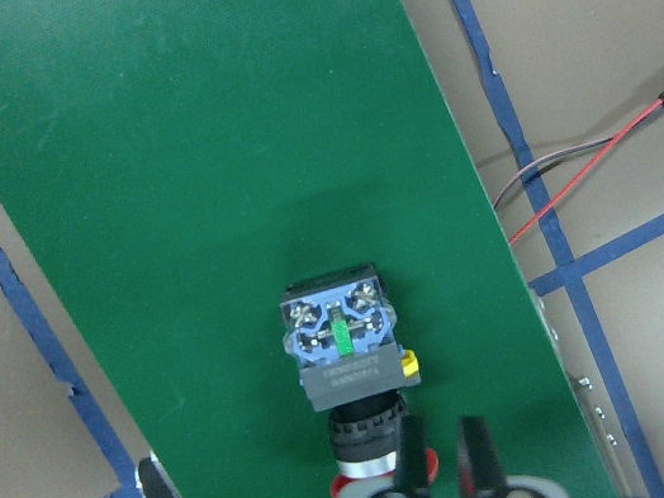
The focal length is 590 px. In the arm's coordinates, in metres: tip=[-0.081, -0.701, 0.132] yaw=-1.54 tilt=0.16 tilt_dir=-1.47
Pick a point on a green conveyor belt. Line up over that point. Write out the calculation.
Green conveyor belt: at (224, 129)
Spot straight below the gripper: (414, 399)
Error right in the image ~ -0.060 m
Error up in the image ~ 0.093 m
Image right, in the arm's axes = (cos(yaw), sin(yaw)) = (cos(-1.54), sin(-1.54)) = (0.031, -1.000)
Image up, in the arm's axes = (-sin(yaw), cos(yaw)) = (1.000, 0.031)
Move = error right * image right + error up * image up = -0.060 * (0.031, -1.000) + 0.093 * (1.000, 0.031) = (0.091, 0.063) m
Target = tip + move = (-0.081, -0.701) + (0.091, 0.063) = (0.010, -0.638) m
Length of the move = sqrt(0.091**2 + 0.063**2) = 0.111 m
Lined up already (within 0.02 m)? 0.111 >= 0.02, so no
